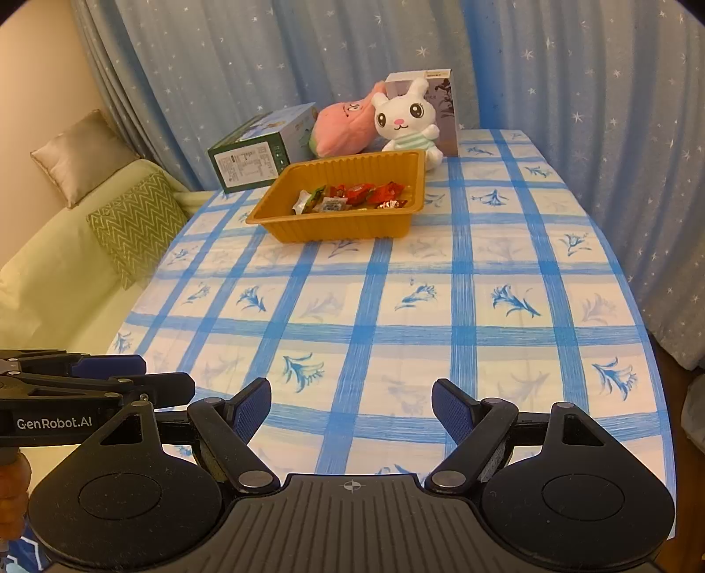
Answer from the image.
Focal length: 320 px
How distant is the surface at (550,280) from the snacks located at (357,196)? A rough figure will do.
around 33 centimeters
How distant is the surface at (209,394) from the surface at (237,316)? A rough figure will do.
around 13 centimeters
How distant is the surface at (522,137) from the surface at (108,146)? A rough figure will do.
around 168 centimeters
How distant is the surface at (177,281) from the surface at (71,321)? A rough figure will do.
around 98 centimeters
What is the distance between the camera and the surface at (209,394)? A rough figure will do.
around 37 centimeters
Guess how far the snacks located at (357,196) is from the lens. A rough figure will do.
around 52 centimeters
